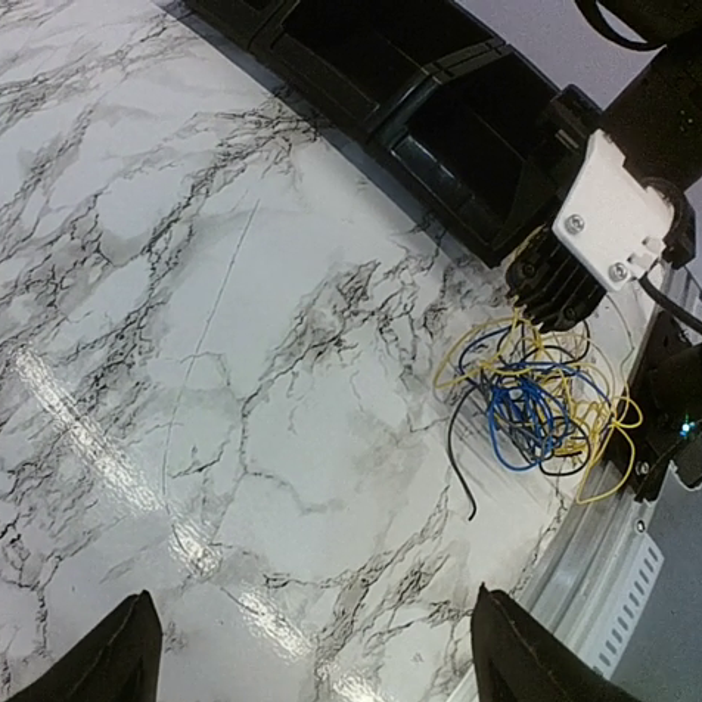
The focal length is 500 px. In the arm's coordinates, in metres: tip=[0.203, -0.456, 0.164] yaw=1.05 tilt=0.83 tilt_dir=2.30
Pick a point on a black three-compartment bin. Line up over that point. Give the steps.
Black three-compartment bin: at (363, 52)
Spot straight below the gripper: (217, 573)
Offset right in the picture ≈ 0.099 m
Offset up in the picture ≈ 0.413 m
Picture right, in the arm's axes = (cos(yaw), sin(yaw)) = (cos(1.05), sin(1.05)) = (0.498, 0.867)
Picture up, in the arm's axes = (-sin(yaw), cos(yaw)) = (-0.867, 0.498)
Move = offset right * picture right + offset up * picture up = 0.099 * (0.498, 0.867) + 0.413 * (-0.867, 0.498) = (-0.309, 0.292) m
Goal = tip + move = (0.203, -0.456) + (-0.309, 0.292) = (-0.106, -0.164) m
Length of the move = sqrt((-0.309)^2 + 0.292^2) = 0.425 m
Lined up already (within 0.02 m)? 0.425 >= 0.02, so no
